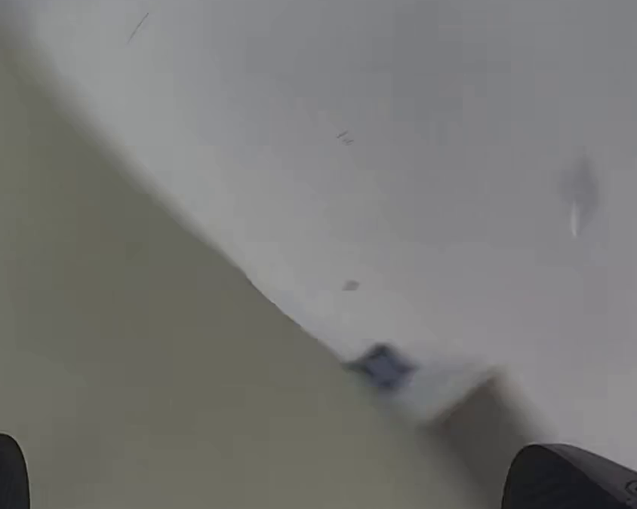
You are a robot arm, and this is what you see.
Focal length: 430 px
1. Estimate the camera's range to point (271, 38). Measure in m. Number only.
1.034
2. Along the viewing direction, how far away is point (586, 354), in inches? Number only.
61.6
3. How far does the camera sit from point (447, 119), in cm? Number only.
116.8
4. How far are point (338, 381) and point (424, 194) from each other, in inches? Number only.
23.2
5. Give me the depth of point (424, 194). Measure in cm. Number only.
124.0
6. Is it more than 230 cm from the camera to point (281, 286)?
no
